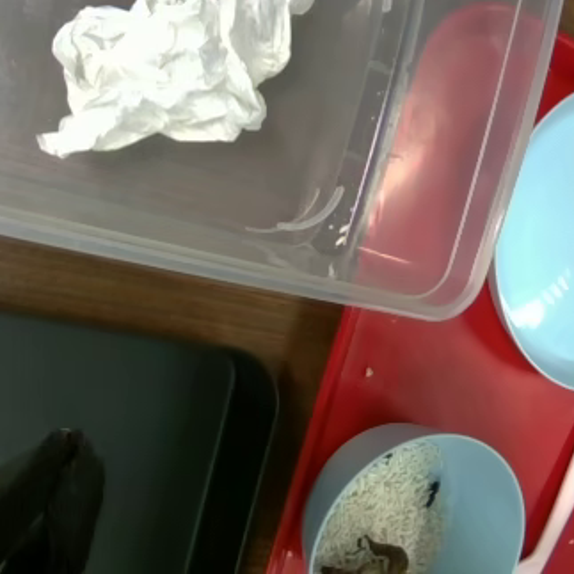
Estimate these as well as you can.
- With the camera held level facing north, which way from centre lies the white tissue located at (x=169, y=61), east or west?
1) east 2) west
- 2) west
- If the arm jogs its gripper a bit to the left in the camera image, does that move it toward or away from the white tissue?
1) away from 2) toward
- 2) toward
